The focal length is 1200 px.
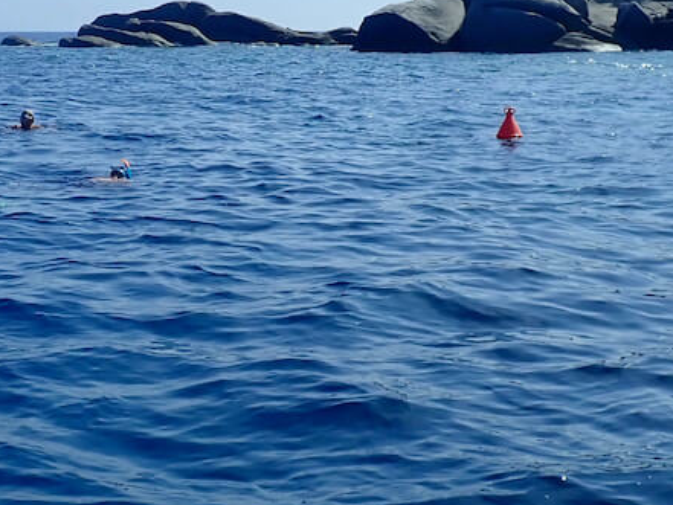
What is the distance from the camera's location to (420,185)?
58.3ft

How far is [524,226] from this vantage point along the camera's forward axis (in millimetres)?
14179

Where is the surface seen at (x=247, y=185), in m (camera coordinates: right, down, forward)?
(-1.31, -0.99, 17.74)

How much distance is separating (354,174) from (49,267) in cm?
822

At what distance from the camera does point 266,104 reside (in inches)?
1356

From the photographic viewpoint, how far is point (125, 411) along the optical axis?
7267 mm

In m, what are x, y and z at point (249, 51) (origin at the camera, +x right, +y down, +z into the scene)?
(-5.74, -13.35, 78.92)

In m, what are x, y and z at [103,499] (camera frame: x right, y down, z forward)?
(-1.15, 1.22, 5.87)

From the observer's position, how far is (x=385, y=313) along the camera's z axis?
32.4 feet

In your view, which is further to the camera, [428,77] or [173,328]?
[428,77]

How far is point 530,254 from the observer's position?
12.5 meters

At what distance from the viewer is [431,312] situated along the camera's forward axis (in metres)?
9.99

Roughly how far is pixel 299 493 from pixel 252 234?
766 cm

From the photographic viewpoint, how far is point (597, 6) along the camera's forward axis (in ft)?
225

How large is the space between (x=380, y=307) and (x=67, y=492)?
4519mm

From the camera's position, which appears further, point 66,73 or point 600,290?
point 66,73

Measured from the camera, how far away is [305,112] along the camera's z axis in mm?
31658

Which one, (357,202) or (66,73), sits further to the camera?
(66,73)

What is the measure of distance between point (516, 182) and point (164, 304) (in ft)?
30.0

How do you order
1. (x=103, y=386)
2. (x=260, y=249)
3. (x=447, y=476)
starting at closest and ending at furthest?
1. (x=447, y=476)
2. (x=103, y=386)
3. (x=260, y=249)

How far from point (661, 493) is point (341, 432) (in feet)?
5.61

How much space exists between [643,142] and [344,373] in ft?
54.9

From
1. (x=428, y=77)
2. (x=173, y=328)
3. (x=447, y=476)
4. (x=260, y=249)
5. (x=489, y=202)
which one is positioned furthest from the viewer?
(x=428, y=77)
